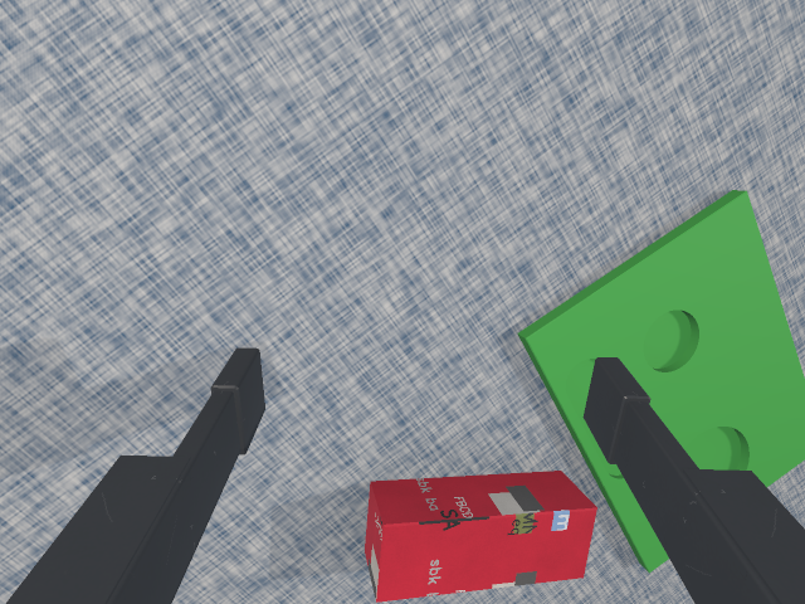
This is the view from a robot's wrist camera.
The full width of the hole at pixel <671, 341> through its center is 34 millimeters.
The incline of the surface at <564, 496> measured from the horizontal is 90 deg.
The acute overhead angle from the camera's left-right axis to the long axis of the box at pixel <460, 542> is 5 deg.
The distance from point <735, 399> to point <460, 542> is 175 millimeters.
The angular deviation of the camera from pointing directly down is 19 deg.
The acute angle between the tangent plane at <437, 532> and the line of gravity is 90 deg.
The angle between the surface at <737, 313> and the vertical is 90 deg.
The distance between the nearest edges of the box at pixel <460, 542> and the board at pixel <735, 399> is 14 millimeters.
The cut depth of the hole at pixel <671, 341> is 6 millimeters.
